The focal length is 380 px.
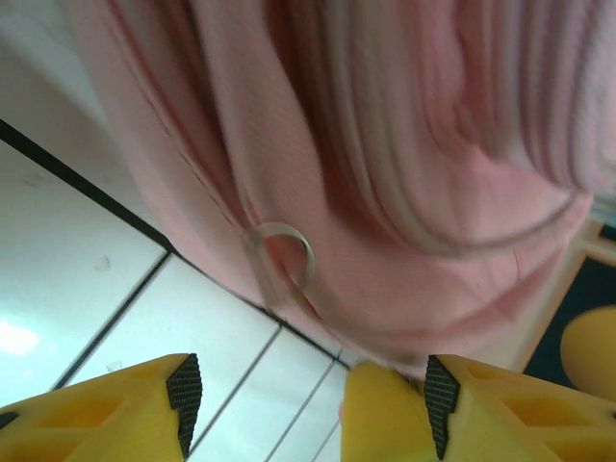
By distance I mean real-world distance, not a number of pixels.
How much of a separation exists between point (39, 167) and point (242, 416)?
18.6cm

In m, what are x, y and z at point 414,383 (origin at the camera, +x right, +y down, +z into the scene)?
(0.038, 0.052, 0.132)

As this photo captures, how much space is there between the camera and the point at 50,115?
98 millimetres

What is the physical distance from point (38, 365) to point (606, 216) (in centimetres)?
88.5

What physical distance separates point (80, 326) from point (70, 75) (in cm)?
8.0

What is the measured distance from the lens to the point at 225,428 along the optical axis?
0.731 ft

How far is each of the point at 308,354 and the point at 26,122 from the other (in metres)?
0.21

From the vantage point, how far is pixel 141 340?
5.89 inches

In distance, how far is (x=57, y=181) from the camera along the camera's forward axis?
105 mm

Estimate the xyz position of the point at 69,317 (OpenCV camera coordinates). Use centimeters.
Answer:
(-7.8, 2.8, 12.4)

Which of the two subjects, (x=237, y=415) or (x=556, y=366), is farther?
(x=556, y=366)

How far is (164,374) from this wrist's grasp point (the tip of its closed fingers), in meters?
0.04

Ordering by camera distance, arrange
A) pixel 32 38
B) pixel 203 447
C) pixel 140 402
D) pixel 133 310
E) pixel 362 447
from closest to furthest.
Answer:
pixel 140 402
pixel 32 38
pixel 362 447
pixel 133 310
pixel 203 447

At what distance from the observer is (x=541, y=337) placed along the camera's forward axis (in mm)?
669

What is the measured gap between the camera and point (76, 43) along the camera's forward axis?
94mm

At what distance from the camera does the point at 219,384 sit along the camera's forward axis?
0.20 meters

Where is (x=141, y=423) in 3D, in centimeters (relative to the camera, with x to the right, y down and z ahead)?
(-2.7, 3.2, 6.3)

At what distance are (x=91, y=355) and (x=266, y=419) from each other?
0.500ft

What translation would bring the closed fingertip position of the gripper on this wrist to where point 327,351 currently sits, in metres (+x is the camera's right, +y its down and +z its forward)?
(0.015, 0.054, 0.190)

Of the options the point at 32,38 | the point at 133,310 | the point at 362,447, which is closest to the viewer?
the point at 32,38

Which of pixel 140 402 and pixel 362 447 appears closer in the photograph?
pixel 140 402

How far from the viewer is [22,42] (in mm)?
88

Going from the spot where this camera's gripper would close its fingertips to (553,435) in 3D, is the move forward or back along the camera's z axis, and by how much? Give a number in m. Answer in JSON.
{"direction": "back", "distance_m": 0.036}

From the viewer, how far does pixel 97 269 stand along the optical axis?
124mm

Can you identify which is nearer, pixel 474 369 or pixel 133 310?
pixel 474 369

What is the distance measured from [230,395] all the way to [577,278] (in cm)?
72.4

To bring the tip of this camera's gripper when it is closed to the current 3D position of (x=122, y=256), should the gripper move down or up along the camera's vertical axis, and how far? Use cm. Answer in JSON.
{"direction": "up", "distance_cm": 2.6}
